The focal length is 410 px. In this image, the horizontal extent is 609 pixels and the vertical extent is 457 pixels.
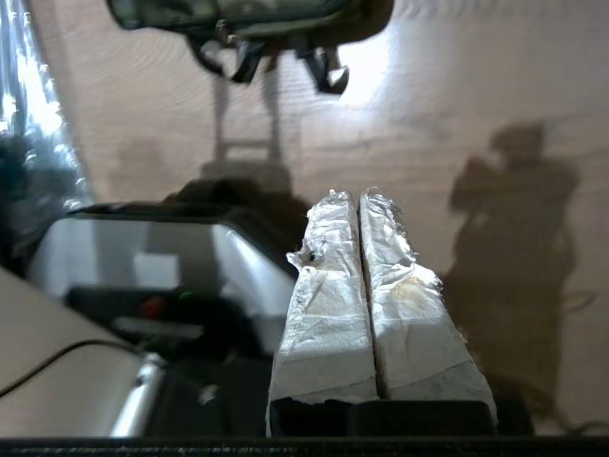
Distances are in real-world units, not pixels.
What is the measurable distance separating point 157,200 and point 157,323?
0.307m

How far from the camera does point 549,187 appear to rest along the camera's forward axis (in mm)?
600

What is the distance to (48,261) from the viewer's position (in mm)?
558

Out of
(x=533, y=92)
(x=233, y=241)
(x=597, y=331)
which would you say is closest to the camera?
(x=233, y=241)

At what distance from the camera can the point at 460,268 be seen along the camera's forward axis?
679 mm

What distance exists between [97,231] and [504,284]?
0.616 metres

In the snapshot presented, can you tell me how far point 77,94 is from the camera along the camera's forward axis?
2.469 ft

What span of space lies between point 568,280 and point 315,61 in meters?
0.525

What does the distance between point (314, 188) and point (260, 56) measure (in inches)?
8.81

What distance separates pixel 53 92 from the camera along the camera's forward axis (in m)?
0.750

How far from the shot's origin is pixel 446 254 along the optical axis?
676mm

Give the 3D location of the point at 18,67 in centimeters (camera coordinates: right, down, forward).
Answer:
(-49.5, -27.9, 72.7)

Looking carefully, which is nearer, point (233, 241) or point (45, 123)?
point (233, 241)

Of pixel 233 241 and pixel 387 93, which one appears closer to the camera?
pixel 233 241

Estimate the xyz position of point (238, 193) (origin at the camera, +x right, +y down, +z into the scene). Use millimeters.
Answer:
(-115, -61, 734)

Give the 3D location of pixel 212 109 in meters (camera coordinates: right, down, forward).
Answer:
(-0.154, -0.200, 0.697)

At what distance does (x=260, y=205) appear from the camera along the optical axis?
2.405 ft

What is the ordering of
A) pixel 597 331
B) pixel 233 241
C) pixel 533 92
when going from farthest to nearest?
pixel 597 331, pixel 533 92, pixel 233 241

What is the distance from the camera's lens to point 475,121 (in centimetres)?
59.8

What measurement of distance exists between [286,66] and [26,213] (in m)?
0.558

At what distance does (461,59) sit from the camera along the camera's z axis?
57.6 centimetres

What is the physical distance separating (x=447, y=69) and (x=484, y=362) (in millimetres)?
515

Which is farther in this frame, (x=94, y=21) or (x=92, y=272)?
(x=94, y=21)
